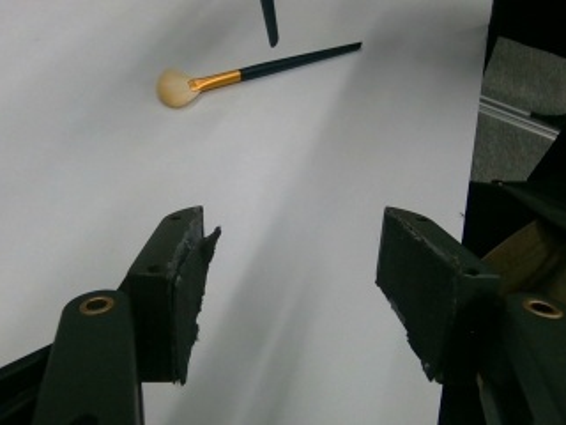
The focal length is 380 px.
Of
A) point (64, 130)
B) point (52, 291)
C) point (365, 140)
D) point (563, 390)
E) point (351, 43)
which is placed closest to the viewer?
point (563, 390)

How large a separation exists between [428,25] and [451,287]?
1.077ft

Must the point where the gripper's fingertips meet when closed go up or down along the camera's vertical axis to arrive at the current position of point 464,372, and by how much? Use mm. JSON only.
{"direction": "down", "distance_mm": 25}

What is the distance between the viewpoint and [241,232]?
19.7cm

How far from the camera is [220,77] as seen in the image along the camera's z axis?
0.807 feet

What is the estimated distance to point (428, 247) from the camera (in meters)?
0.084

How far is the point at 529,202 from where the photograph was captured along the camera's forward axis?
14.28 inches

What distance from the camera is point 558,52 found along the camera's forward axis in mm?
1301

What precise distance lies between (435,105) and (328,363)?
0.658 ft

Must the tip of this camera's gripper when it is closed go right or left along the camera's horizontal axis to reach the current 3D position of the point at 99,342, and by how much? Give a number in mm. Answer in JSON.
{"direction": "left", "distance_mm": 32}

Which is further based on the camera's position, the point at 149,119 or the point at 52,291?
the point at 149,119

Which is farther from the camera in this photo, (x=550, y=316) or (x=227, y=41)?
(x=227, y=41)

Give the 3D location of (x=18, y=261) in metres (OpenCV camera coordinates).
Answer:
(-0.123, 0.023, 0.170)

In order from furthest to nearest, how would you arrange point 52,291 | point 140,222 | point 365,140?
point 365,140 → point 140,222 → point 52,291

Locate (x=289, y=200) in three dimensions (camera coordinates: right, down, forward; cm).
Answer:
(0.3, -0.6, 21.3)

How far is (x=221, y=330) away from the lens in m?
0.170

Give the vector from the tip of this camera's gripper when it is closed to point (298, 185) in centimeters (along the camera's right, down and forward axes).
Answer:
(0.5, -2.2, 10.7)

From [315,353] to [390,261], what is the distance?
8.9 centimetres

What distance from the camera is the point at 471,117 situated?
0.278 metres

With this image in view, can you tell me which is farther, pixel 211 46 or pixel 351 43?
pixel 351 43

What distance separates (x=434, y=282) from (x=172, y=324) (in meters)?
0.053

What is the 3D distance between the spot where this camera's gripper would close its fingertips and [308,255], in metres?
0.086

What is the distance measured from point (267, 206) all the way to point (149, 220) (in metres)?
0.063

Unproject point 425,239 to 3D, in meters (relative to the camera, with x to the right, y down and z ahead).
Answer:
(0.031, 0.006, 0.086)

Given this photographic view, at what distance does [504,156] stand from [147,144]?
1273mm

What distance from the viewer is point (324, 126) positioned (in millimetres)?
249

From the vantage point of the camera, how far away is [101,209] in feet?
0.626
